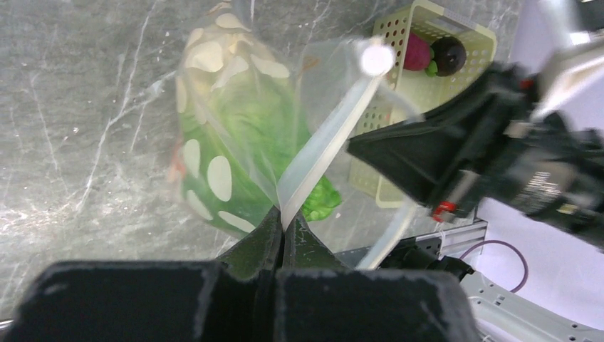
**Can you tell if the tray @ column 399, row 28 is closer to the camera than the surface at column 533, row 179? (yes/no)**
No.

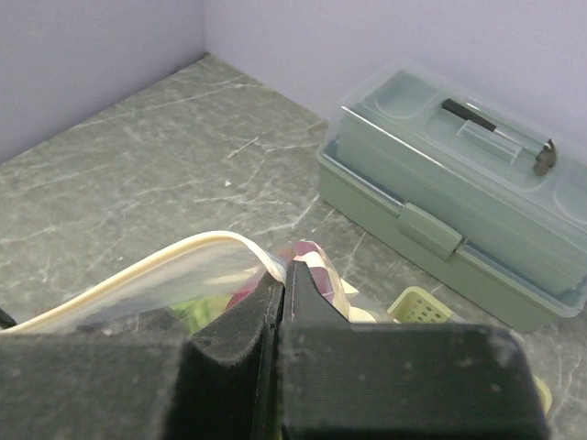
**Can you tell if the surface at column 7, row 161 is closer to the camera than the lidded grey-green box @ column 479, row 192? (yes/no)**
No.

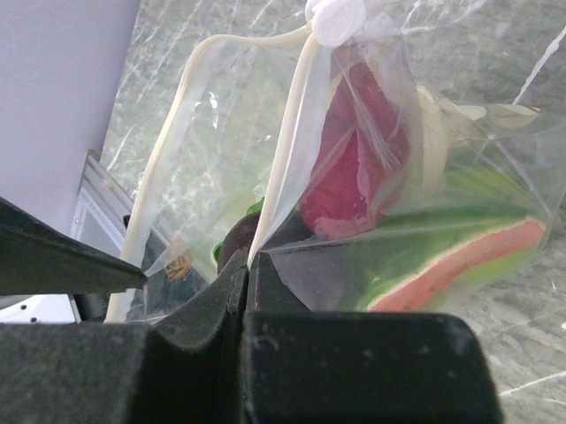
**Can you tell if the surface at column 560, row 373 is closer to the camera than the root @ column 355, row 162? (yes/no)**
No.

